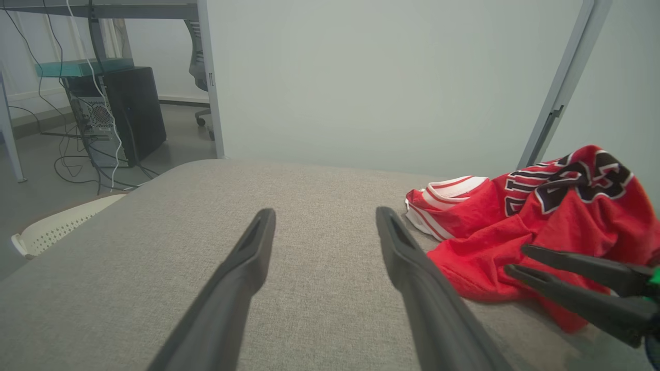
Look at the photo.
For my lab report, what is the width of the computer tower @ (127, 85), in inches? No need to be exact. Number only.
18
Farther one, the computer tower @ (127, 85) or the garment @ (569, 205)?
computer tower
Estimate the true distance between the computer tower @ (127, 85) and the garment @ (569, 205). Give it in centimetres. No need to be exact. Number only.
171
